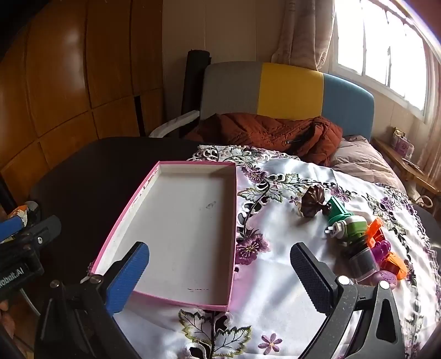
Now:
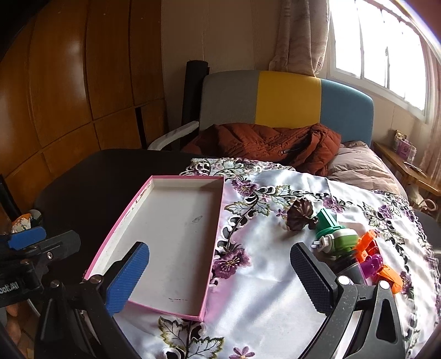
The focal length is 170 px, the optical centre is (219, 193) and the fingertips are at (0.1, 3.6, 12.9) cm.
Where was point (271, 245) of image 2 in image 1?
[288, 231]
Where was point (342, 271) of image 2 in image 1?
[356, 255]
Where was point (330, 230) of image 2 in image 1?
[341, 217]
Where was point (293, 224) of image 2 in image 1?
[307, 210]
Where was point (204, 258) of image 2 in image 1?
[223, 245]
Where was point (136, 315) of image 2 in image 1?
[153, 310]
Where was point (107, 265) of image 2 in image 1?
[111, 261]
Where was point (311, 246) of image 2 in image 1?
[325, 232]
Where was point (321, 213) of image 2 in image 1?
[331, 201]
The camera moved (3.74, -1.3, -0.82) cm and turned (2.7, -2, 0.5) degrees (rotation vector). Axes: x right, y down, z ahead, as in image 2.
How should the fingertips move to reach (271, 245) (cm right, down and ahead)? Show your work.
In image 1: (288, 231)
Lens distortion: too large to triangulate
Estimated depth ~ 26.5 cm
Right of the camera ~ 8.7 cm
Down from the camera ~ 8.8 cm
Offset = (right, down, depth) - fingertips = (8.7, 8.8, 26.5) - (0.1, 3.6, 12.9) = (8.6, 5.2, 13.6) cm
Between the fingers? no
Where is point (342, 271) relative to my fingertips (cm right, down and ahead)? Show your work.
In image 1: (356, 255)
Lens distortion: too large to triangulate
Estimated depth ~ 17.9 cm
Right of the camera ~ 17.9 cm
Down from the camera ~ 11.4 cm
Offset = (right, down, depth) - fingertips = (17.9, 11.4, 17.9) - (0.1, 3.6, 12.9) = (17.8, 7.8, 5.0) cm
Between the fingers? no
